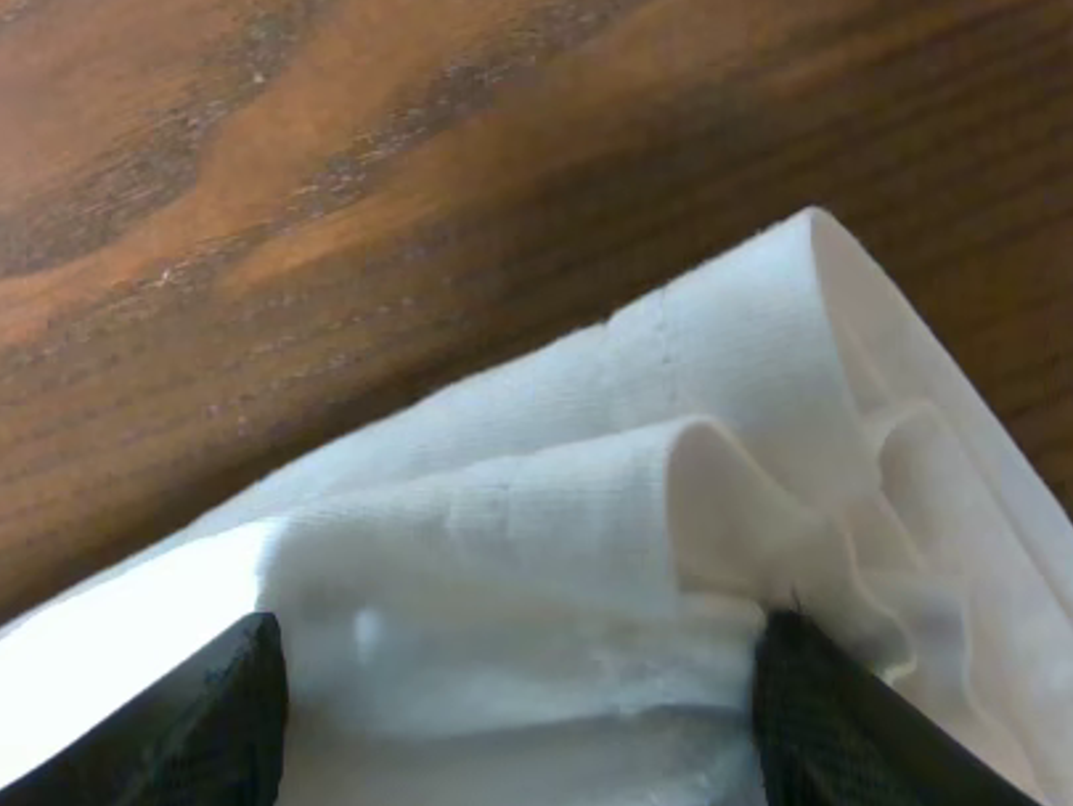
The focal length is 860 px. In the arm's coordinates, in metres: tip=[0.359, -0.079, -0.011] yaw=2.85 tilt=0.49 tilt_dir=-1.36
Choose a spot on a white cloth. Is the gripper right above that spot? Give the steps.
White cloth: at (520, 558)
Going straight down, the gripper lands at: (526, 684)
Error right in the image: about 0.000 m
Error up in the image: about 0.015 m
Image right, in the arm's axes = (cos(yaw), sin(yaw)) = (cos(2.85), sin(2.85)) = (-0.958, 0.287)
Image up, in the arm's axes = (-sin(yaw), cos(yaw)) = (-0.287, -0.958)
Move = error right * image right + error up * image up = 0.000 * (-0.958, 0.287) + 0.015 * (-0.287, -0.958) = (-0.004, -0.014) m
Goal = tip + move = (0.359, -0.079) + (-0.004, -0.014) = (0.355, -0.093) m
Distance to move = sqrt((-0.004)^2 + (-0.014)^2) = 0.015 m
Lined up (within 0.02 m)? 0.015 < 0.02, so yes
